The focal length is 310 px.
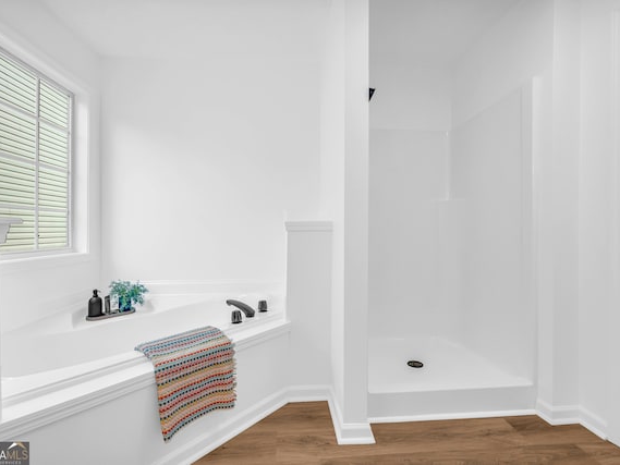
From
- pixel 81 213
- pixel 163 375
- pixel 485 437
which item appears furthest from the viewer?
pixel 81 213

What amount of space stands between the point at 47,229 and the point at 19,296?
0.53 m

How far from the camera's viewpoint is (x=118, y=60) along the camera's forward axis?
8.27 ft

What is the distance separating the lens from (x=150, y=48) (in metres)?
2.41

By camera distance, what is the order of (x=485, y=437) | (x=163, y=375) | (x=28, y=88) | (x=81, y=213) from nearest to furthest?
(x=163, y=375)
(x=485, y=437)
(x=28, y=88)
(x=81, y=213)

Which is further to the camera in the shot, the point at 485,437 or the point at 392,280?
the point at 392,280

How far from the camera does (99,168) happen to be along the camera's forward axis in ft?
8.26

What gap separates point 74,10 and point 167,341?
2.20 m

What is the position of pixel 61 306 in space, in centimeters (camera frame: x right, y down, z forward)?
(-169, 50, 212)

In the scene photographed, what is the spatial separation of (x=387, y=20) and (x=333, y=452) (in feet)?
8.55

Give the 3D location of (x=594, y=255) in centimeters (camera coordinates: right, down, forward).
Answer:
(151, 12, 167)

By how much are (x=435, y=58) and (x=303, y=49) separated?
3.65ft

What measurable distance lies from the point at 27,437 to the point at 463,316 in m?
2.67

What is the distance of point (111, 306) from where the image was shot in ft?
7.42

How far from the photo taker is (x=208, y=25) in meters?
2.17

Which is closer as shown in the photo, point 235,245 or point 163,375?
point 163,375

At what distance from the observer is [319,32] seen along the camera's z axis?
225cm

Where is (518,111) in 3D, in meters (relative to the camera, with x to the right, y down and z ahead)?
(1.30, -0.76, 1.96)

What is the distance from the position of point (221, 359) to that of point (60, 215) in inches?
69.1

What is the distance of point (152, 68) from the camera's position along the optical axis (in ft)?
8.34

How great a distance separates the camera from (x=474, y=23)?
2212 millimetres

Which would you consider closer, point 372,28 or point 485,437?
point 485,437

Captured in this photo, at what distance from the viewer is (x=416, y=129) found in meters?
2.71
